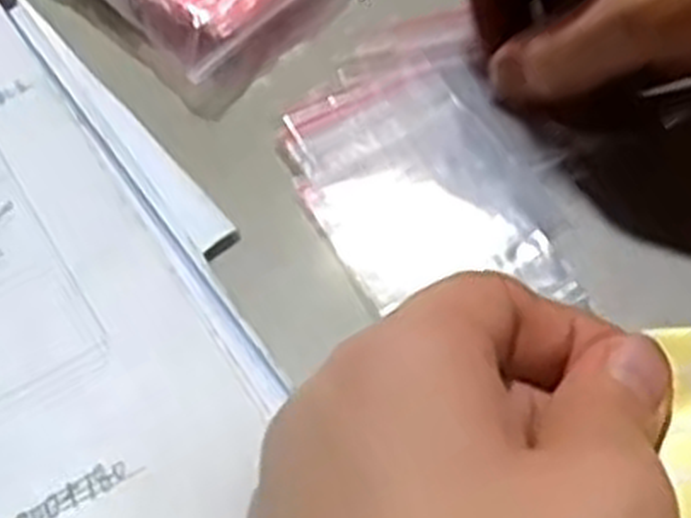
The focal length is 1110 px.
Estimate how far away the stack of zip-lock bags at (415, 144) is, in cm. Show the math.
Edge pixels: (419, 18), (579, 306)
Actual size ~ 9.2 cm
Apparent size = sqrt((579 - 419)**2 + (306 - 18)**2) = 329 px
Distance from the camera = focal length * actual size / apparent size = 1110 * 9.2 / 329 = 31.0 cm
